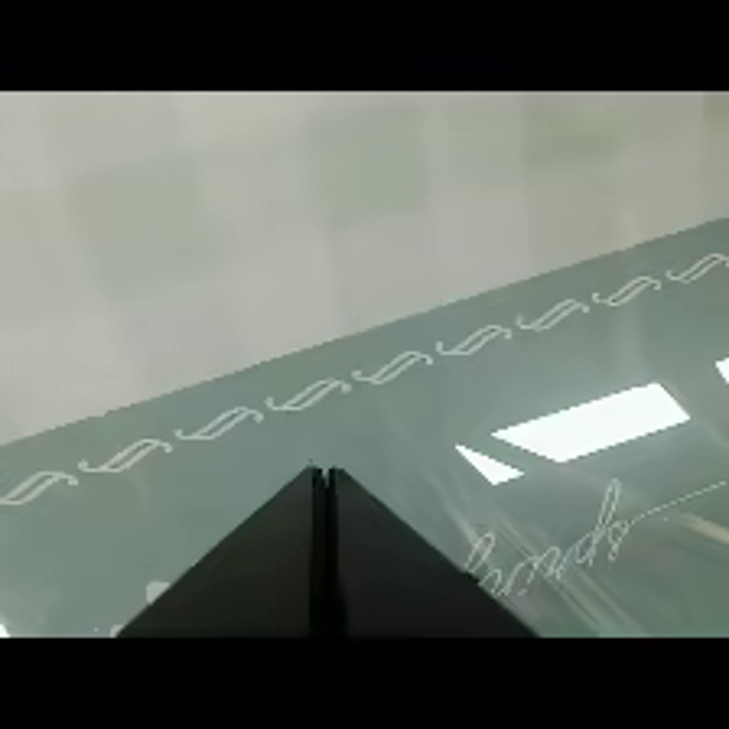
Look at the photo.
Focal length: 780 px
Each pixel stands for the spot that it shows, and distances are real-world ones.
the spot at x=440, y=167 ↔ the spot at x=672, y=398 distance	158 mm
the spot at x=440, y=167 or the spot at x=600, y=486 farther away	the spot at x=600, y=486
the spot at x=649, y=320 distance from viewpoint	332 mm
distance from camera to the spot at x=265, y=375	288 mm
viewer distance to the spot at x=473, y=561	349 mm
